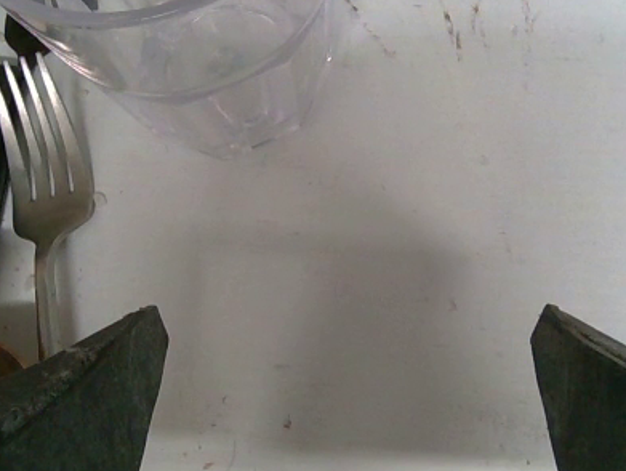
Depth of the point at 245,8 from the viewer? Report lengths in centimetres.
12.2
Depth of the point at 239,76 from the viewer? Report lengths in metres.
0.143
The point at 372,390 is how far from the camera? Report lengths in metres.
0.174
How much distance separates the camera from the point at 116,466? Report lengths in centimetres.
11.1
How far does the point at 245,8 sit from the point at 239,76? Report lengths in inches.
0.9
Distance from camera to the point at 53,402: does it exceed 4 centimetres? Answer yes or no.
Yes
